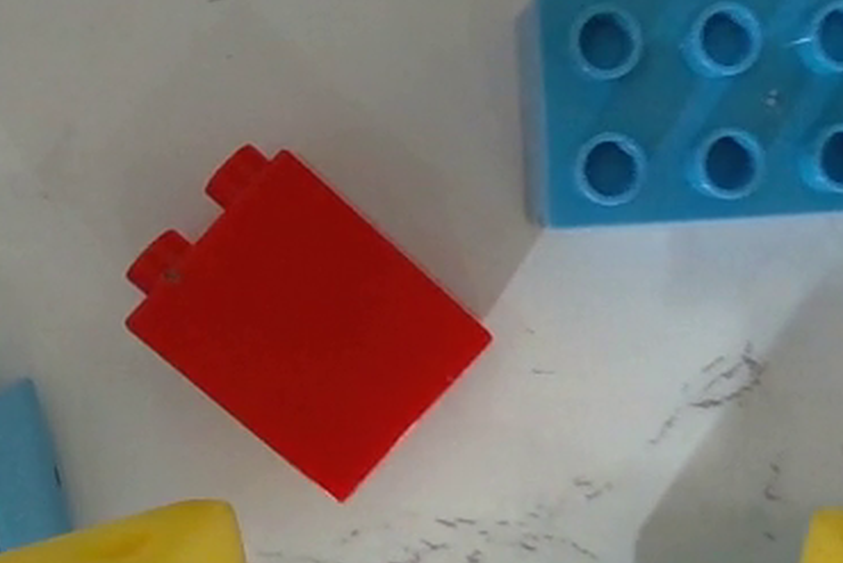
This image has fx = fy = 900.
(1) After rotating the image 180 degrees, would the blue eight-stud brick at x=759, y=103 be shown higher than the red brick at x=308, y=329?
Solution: no
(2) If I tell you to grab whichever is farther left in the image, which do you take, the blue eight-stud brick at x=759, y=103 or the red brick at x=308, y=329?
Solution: the red brick
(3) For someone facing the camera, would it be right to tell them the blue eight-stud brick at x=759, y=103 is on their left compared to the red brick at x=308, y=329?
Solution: yes
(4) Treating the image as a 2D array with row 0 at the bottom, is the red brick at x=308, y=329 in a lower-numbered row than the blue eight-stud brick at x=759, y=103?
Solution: yes
